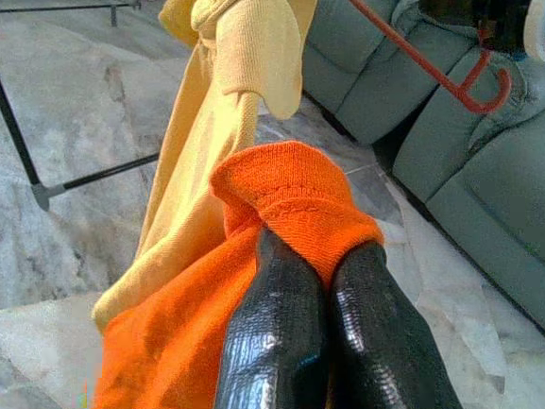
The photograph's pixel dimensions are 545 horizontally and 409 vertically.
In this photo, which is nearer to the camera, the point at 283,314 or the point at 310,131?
the point at 283,314

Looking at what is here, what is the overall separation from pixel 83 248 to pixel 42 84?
19.82 inches

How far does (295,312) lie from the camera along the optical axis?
0.198 ft

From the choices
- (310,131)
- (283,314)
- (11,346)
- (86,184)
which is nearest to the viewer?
(283,314)

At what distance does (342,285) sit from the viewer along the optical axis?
0.216 ft

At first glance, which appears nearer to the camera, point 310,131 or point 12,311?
point 12,311

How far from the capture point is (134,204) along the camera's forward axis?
939 mm

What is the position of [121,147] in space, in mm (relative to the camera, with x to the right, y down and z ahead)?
(-393, -147, 1020)

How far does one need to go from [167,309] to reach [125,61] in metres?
1.249

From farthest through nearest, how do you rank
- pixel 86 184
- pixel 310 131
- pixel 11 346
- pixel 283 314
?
pixel 310 131, pixel 86 184, pixel 11 346, pixel 283 314

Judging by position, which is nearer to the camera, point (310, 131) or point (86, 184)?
point (86, 184)

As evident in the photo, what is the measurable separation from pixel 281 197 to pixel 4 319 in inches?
33.25

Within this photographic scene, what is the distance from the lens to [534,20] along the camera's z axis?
0.247 metres

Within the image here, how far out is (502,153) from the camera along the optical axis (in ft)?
3.188

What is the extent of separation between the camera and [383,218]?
121.6 centimetres

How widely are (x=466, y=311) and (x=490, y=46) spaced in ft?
3.396

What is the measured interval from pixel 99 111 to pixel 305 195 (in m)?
1.116

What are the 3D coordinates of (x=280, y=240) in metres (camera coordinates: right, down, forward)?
(0.002, 0.007, 0.073)

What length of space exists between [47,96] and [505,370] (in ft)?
4.768

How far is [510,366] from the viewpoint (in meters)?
1.066

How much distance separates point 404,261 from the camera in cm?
114.6

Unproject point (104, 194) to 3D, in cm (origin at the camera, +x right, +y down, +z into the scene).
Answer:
(-39.7, -2.4, 92.5)

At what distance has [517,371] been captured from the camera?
1063 millimetres
